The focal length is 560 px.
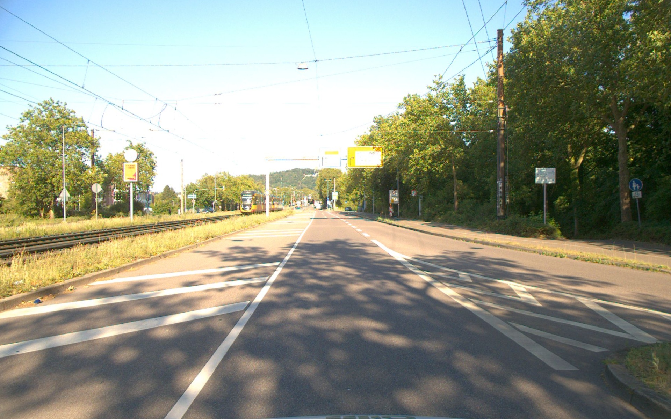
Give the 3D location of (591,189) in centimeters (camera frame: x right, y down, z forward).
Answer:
(1759, -111, 3955)

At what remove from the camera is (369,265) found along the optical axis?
1486 centimetres

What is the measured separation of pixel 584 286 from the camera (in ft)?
38.2

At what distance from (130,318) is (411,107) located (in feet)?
162

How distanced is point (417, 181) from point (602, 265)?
4243 centimetres

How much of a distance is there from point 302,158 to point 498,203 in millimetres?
27866

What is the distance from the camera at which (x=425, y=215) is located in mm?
51213

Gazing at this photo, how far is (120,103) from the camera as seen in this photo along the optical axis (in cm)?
3270

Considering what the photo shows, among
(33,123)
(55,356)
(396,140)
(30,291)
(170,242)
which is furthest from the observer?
(33,123)

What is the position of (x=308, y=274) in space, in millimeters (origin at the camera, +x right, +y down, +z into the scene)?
(-728, 1474, 12635)

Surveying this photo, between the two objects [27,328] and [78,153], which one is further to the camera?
[78,153]

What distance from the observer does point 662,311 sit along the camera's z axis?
9.01 m

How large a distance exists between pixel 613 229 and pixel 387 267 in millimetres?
22733

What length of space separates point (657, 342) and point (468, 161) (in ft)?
189

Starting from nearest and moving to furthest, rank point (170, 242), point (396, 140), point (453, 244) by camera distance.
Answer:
1. point (170, 242)
2. point (453, 244)
3. point (396, 140)

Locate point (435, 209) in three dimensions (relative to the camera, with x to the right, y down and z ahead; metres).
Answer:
(8.38, 0.31, 50.12)

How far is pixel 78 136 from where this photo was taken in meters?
67.1

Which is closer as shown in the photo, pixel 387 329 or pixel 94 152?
pixel 387 329

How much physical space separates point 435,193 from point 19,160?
47.1m

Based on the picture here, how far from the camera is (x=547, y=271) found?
47.4 ft

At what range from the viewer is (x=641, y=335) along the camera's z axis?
707 cm

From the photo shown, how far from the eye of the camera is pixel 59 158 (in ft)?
218

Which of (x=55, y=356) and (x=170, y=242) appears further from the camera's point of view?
(x=170, y=242)
